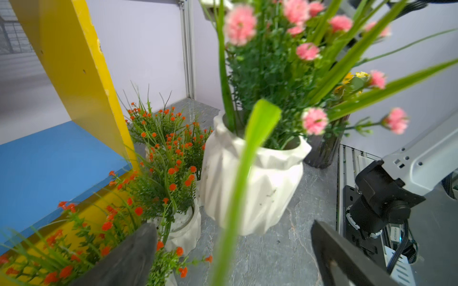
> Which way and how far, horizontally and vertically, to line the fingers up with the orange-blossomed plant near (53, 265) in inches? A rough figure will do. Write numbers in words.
Six inches to the left, then three inches down
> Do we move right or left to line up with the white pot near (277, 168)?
Right
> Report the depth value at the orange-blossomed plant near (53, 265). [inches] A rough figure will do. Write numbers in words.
Six inches
